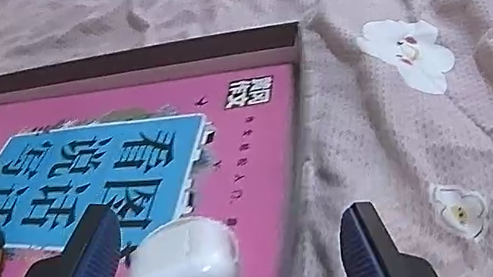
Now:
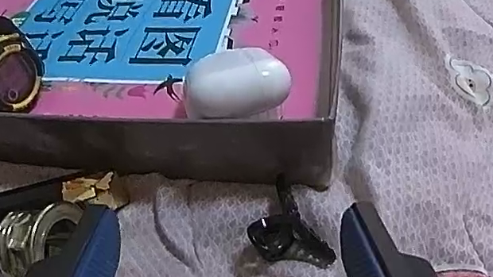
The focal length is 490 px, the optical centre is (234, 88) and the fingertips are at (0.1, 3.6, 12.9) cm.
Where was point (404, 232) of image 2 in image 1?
out of view
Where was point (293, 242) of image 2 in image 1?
out of view
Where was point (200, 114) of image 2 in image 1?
out of view
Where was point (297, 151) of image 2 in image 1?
out of view
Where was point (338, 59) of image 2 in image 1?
[304, 209]
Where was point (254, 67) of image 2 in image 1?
[193, 262]
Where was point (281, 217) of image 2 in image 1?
out of view
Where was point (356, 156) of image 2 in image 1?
out of view
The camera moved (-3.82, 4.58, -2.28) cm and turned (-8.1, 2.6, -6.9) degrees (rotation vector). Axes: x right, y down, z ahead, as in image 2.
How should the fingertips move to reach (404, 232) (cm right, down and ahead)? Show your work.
Match in image 1: out of view, so can't triangulate
Estimated depth: about 18.0 cm
Right of the camera: about 6.8 cm
Down from the camera: about 5.8 cm
Offset = (right, down, depth) - fingertips = (6.8, 5.8, 18.0) - (0.1, 3.6, 12.9) = (6.7, 2.2, 5.1) cm
Is that point where the fingertips would close? no
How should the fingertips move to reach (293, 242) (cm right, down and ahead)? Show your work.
Match in image 1: out of view, so can't triangulate
Estimated depth: about 19.0 cm
Right of the camera: about 2.4 cm
Down from the camera: about 6.2 cm
Offset = (right, down, depth) - fingertips = (2.4, 6.2, 19.0) - (0.1, 3.6, 12.9) = (2.3, 2.6, 6.1) cm
Is that point where the fingertips would close? no
